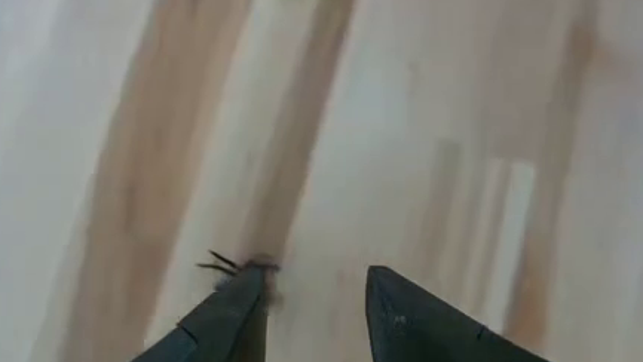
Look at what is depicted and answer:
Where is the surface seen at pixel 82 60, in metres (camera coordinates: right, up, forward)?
(-0.106, 0.054, 0.207)

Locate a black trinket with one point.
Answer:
(241, 261)

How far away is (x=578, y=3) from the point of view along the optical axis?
215mm

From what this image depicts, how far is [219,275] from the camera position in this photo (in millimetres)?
190

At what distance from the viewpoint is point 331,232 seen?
0.194m

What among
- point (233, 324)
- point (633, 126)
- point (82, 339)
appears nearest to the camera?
point (233, 324)

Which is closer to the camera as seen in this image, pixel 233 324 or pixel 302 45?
pixel 233 324

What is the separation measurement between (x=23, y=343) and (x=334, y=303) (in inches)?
5.06

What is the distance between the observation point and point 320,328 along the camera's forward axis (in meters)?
0.186

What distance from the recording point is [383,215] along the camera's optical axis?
19.6cm

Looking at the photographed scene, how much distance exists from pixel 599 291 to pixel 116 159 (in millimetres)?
200

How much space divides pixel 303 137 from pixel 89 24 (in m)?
0.110

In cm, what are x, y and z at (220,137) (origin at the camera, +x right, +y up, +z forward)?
(-4.3, 1.8, 20.1)

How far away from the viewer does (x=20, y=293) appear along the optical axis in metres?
0.186

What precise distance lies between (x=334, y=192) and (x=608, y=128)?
11.3 cm

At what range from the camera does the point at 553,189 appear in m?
0.199

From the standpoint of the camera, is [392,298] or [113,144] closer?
[392,298]

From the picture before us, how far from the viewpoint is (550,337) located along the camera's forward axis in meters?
0.187
